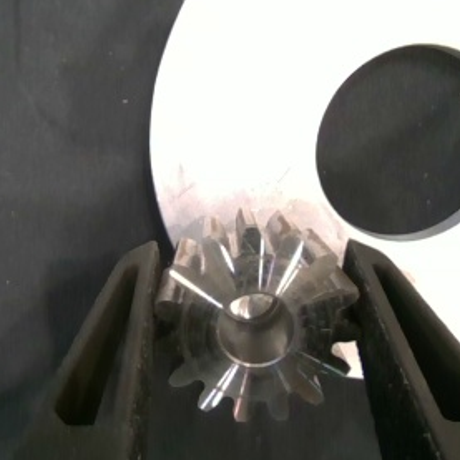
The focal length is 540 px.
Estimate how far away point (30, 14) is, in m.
0.139
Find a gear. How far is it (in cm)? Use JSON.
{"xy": [256, 291], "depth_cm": 10.4}
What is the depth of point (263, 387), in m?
0.107
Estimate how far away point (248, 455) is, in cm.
18.3
